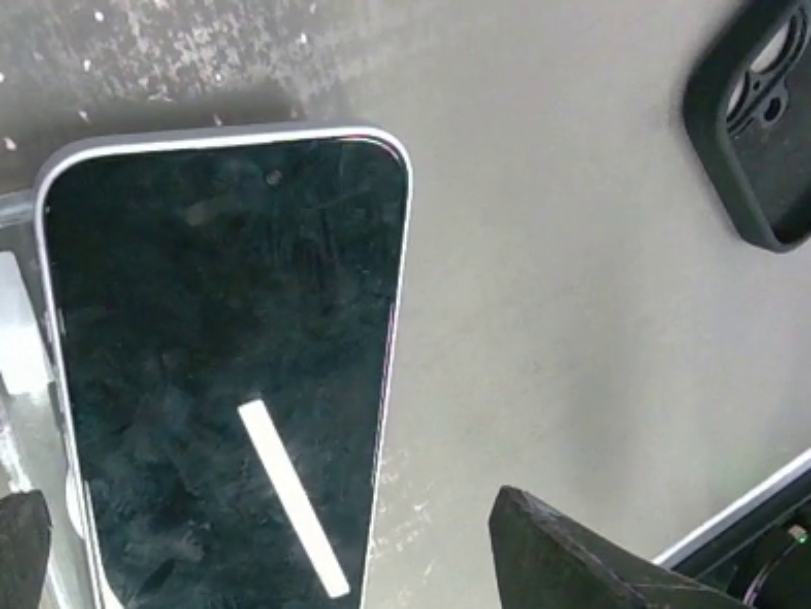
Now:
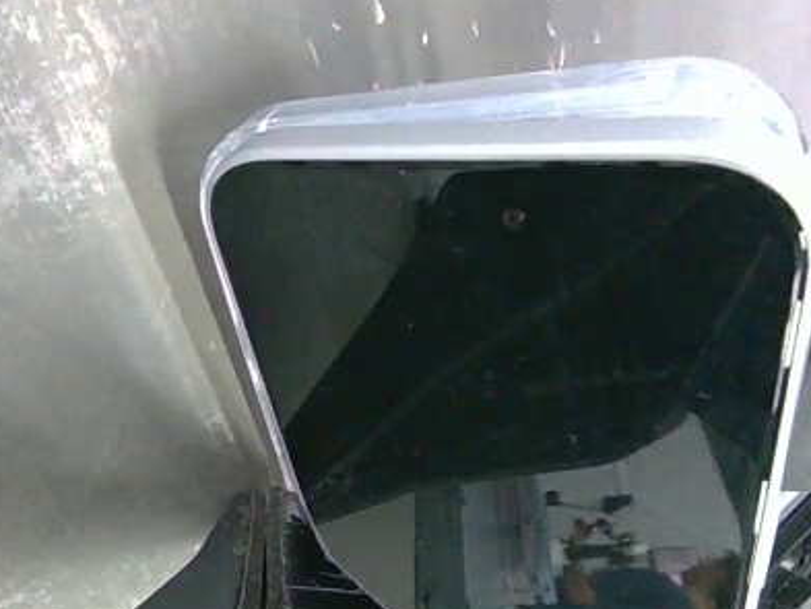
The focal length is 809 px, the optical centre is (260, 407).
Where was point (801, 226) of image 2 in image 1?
moved
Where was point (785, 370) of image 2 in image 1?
moved
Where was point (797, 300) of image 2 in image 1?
moved
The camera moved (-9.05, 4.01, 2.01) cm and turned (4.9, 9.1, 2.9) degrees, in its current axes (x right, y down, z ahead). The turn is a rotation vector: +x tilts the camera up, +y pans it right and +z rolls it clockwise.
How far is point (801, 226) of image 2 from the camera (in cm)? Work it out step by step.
In image 1: it moved, so can't triangulate
Estimated depth ≈ 8.2 cm
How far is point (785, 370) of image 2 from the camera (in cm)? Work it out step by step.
In image 1: it moved, so can't triangulate
Estimated depth ≈ 9.5 cm
